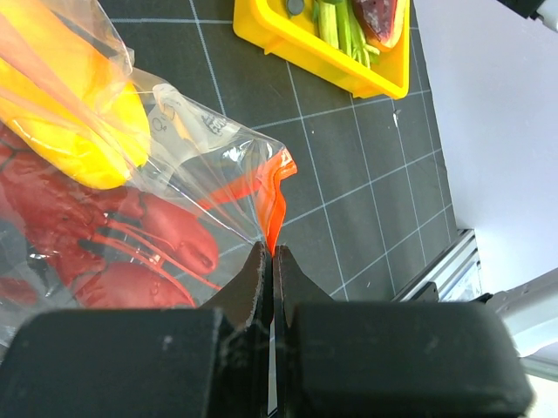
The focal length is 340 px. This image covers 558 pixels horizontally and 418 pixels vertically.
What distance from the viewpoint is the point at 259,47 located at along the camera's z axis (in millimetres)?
364

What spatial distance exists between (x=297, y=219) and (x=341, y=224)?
3.02 inches

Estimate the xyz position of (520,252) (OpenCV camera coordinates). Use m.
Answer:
(0.472, 0.083, 0.665)

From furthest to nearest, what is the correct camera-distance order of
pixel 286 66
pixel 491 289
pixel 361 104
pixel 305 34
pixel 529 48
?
1. pixel 491 289
2. pixel 529 48
3. pixel 361 104
4. pixel 286 66
5. pixel 305 34

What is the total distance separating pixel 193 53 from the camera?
1.027 feet

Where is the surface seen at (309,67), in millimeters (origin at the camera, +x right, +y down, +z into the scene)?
(35, -167, 396)

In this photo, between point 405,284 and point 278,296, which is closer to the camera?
point 278,296

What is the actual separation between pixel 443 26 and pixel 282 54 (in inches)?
15.90

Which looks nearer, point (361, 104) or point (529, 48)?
point (361, 104)

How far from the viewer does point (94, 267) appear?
23.2 cm

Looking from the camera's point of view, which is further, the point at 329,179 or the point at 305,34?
the point at 329,179

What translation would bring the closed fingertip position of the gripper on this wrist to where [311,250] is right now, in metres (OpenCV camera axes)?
(0.041, 0.028, 0.254)

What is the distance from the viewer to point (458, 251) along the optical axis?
25.96 inches

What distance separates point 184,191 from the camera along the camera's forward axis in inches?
8.72

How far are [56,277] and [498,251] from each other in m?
0.757

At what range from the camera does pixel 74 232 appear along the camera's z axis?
230mm

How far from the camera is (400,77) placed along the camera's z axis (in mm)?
434

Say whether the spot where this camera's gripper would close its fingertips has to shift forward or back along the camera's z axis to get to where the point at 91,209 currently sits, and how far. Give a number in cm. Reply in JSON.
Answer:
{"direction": "forward", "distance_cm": 8.1}

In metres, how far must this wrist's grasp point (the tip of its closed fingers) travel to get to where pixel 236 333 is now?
0.107

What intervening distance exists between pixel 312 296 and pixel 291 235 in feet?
0.966

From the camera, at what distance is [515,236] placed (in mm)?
656

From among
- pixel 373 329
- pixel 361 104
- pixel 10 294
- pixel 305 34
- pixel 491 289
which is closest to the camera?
pixel 373 329

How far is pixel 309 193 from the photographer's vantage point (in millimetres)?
404

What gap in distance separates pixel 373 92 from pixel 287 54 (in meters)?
0.136

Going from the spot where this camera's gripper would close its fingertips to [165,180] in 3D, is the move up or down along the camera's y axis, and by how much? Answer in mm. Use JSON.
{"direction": "up", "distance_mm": 38}

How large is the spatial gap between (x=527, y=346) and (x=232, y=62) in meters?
0.429

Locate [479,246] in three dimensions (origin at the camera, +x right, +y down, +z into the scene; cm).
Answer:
(42.1, 7.6, 71.8)
